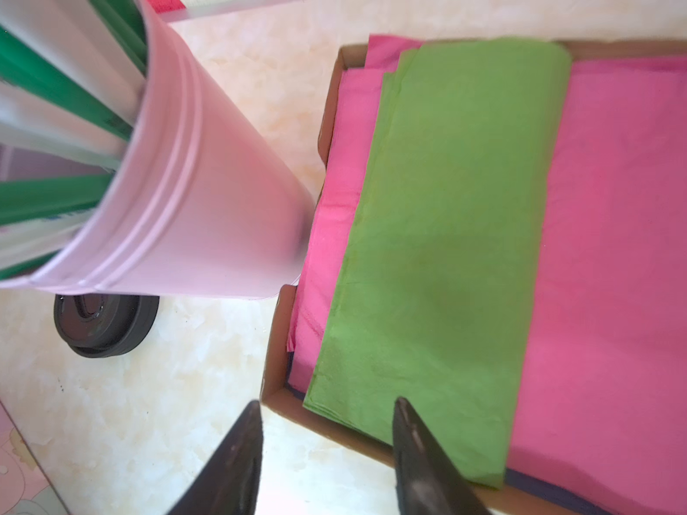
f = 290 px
Is the gripper currently to the right of the black lid near (x=103, y=324), so that it must move left?
A. Yes B. No
A
Approach-axis distance from fingertips to the green napkin near (x=433, y=305), please.
A. 25 mm B. 60 mm C. 16 mm D. 39 mm
B
how far left-right is the green napkin near (x=433, y=305) relative to the hand
A. right by 55 mm B. left by 55 mm
A
How far in front of the tool tip does the black lid near (x=103, y=324) sit along the approach axis, ignoring sideways offset?
A. 67 mm B. 117 mm
B
